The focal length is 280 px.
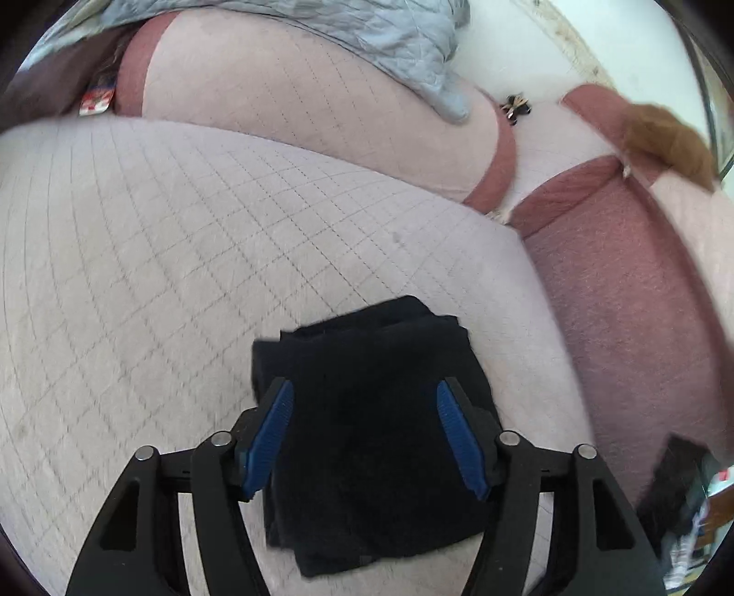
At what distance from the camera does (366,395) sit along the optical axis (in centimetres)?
17.1

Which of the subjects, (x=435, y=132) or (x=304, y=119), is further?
(x=435, y=132)

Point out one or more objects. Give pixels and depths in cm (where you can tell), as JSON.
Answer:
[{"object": "grey quilted blanket", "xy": [344, 41]}, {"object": "pale quilted sofa seat", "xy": [183, 229], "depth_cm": 21.5}]

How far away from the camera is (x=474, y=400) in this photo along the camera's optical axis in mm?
206

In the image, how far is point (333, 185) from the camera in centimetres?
34.8

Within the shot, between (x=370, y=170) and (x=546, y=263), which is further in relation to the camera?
(x=546, y=263)

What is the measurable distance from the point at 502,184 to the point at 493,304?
311 millimetres

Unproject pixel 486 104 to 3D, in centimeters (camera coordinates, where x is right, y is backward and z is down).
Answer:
(25.2, -43.4, -42.4)

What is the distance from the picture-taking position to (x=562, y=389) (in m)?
0.372

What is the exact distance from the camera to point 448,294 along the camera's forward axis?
339mm

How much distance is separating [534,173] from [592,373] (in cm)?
46.0

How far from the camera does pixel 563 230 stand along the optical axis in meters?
0.562

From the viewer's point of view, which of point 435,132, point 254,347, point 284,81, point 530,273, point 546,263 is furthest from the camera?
point 546,263

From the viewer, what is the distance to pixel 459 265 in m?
0.387

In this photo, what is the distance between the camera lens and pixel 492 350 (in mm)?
330

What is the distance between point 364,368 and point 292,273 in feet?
0.394

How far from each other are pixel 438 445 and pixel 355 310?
0.463 feet

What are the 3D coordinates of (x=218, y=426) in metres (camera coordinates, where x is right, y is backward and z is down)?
(-0.099, -0.161, 0.080)
